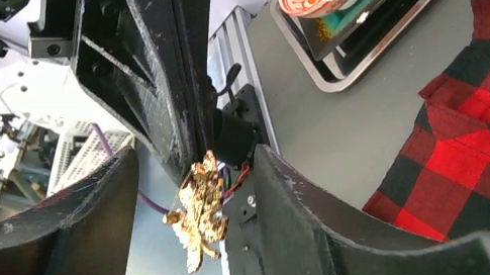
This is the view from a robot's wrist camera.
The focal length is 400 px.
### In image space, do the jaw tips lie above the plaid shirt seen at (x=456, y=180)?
yes

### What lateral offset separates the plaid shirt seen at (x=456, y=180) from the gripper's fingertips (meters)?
0.189 meters right

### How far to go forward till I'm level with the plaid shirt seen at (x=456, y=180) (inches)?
2.3 inches

